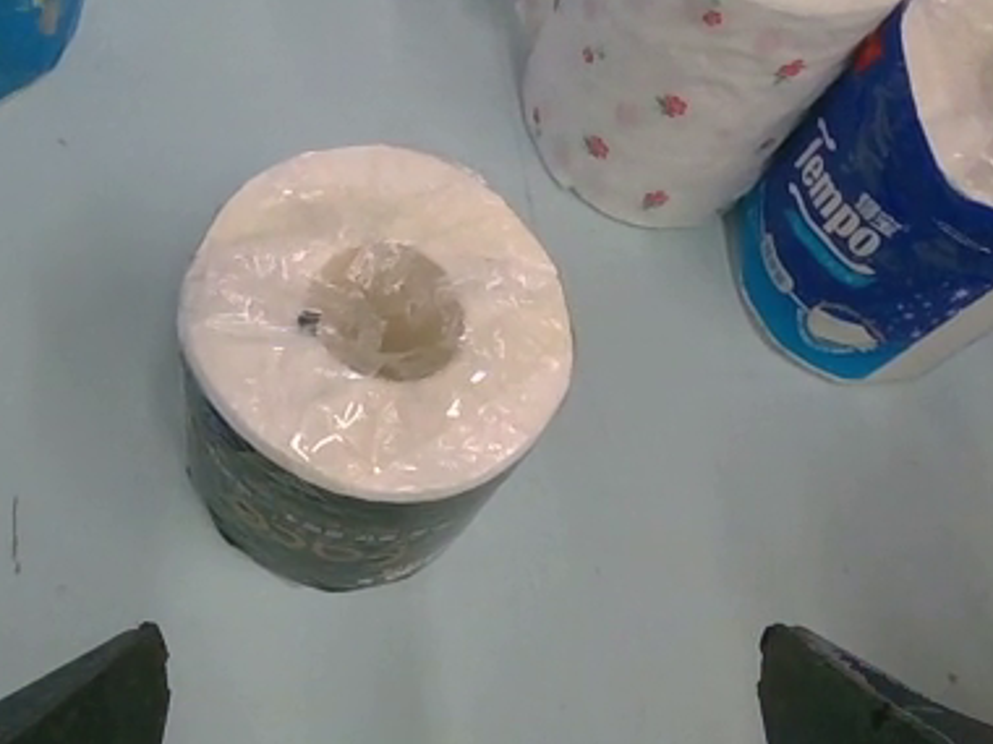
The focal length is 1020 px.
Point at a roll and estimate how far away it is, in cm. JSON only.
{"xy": [372, 311], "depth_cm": 25.5}
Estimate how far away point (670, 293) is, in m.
0.405
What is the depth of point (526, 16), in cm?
40.1
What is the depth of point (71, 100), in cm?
36.3
